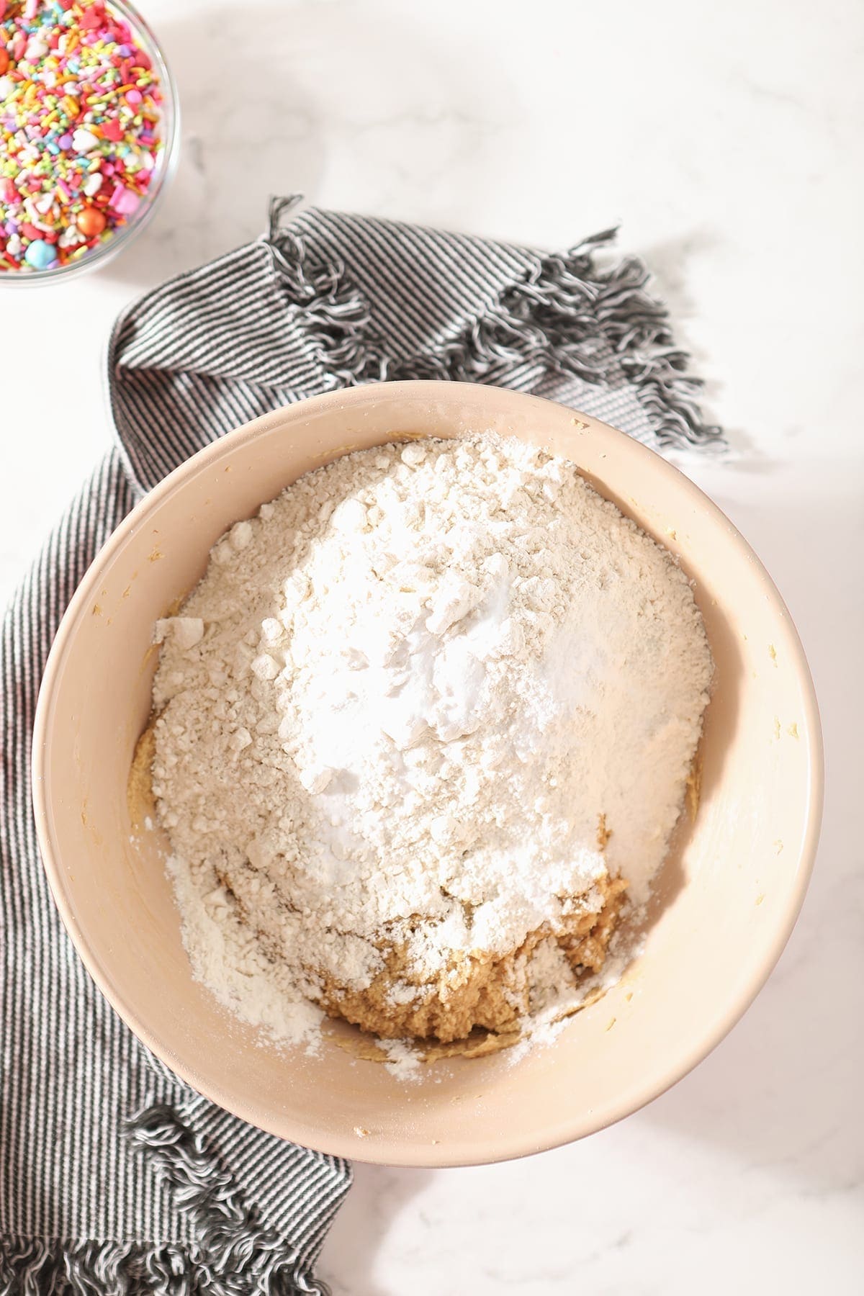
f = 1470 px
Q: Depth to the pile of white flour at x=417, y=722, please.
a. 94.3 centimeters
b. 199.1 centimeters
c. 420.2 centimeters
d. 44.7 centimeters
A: d
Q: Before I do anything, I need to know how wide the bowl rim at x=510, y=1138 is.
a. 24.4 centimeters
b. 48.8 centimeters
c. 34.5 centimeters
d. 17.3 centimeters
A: a
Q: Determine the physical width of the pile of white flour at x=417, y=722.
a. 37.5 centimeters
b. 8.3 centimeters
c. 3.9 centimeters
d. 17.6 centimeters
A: d
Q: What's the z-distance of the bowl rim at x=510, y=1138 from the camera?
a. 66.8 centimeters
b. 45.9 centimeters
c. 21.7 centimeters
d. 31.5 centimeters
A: b
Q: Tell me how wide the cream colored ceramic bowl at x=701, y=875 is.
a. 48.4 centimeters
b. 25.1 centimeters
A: b
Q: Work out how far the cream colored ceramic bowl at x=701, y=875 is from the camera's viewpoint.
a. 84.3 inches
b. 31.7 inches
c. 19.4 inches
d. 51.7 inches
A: c
